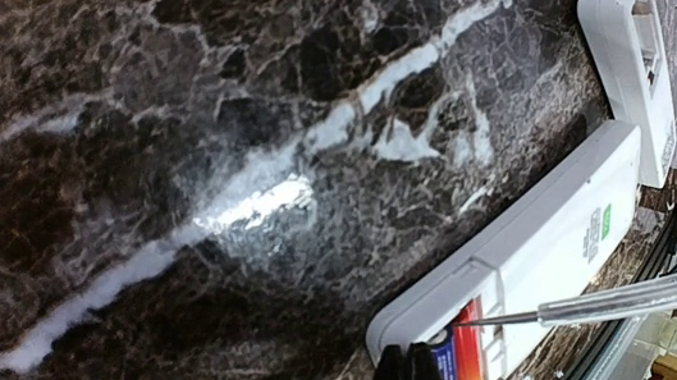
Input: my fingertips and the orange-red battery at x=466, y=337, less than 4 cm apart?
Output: yes
